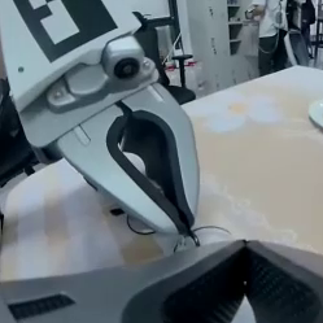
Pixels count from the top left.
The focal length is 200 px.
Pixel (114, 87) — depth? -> 14.2 cm
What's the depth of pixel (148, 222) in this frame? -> 13.7 cm
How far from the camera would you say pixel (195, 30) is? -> 214.8 cm
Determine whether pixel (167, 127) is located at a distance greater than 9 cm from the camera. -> yep
